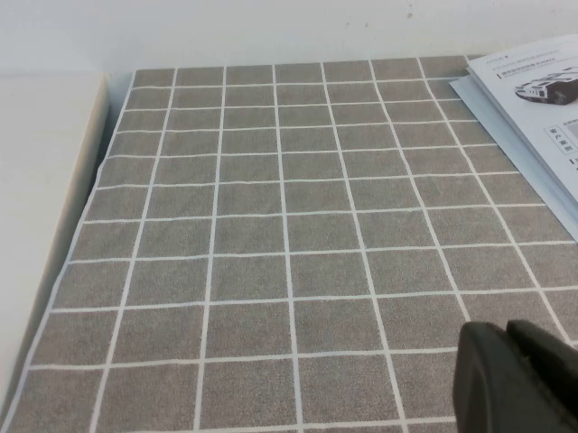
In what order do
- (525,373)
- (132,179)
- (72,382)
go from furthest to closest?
(132,179) > (72,382) > (525,373)

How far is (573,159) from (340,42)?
0.251m

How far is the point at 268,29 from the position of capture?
53.8 cm

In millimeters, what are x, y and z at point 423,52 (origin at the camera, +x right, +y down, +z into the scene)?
(143, -178, 572)

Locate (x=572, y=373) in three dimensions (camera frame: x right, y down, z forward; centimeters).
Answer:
(4.6, 2.4, 8.8)

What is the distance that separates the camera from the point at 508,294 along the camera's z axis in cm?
32.5

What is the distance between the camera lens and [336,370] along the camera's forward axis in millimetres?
283

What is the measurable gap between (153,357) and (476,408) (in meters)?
0.220

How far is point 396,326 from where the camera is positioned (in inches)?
12.02

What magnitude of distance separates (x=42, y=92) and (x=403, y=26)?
35.6cm

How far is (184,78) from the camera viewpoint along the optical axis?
0.539 meters

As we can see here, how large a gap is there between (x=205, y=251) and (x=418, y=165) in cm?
18.4

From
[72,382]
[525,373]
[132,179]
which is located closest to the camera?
[525,373]

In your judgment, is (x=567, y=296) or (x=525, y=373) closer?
(x=525, y=373)

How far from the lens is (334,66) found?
1.831ft

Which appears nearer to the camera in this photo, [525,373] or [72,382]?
[525,373]

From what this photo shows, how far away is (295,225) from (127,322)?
12.7 cm

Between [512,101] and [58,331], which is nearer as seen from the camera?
[58,331]

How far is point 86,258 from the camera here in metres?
0.345

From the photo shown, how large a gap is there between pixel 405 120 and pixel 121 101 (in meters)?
0.284

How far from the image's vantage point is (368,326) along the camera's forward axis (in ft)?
1.000

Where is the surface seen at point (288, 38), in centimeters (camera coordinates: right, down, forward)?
(0.3, -18.5, 54.6)

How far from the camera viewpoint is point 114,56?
543 mm
